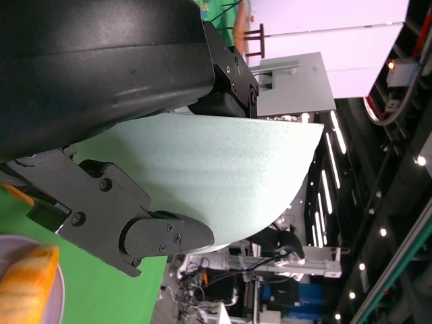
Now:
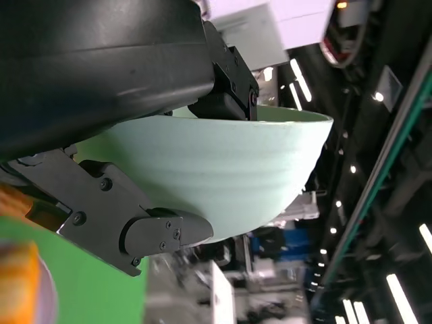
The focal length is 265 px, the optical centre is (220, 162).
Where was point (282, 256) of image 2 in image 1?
[292, 312]
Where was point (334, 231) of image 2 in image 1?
[353, 296]
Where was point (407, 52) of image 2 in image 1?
out of view
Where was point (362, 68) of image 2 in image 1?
[405, 129]
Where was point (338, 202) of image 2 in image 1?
[362, 265]
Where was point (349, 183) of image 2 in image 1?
[377, 246]
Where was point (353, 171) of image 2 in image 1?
[383, 234]
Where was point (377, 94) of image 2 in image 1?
[420, 157]
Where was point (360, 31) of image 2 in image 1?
[407, 92]
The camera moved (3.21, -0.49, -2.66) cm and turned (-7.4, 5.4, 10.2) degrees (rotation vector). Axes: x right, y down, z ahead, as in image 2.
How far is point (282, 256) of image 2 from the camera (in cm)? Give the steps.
Same point in image 1: (292, 312)
Lens distortion: small
Without the rotation = (292, 312) rotated by (7.4, -5.4, -10.2) degrees = (283, 255)
Parallax in x = 283 - 282 = 1 px, too small to triangulate
Estimated depth ≈ 686.1 cm
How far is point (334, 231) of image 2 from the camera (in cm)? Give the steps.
Same point in image 1: (353, 296)
Lens distortion: small
Without the rotation = (353, 296) rotated by (7.4, -5.4, -10.2) degrees = (334, 230)
Parallax in y = 230 - 231 = -1 px, too small to triangulate
Estimated depth ≈ 685.3 cm
